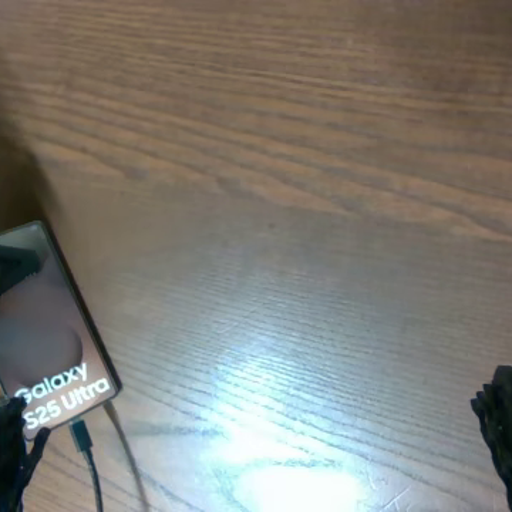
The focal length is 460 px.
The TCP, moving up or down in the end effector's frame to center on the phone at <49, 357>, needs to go 166 mm down.
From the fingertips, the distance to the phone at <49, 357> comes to 330 mm.
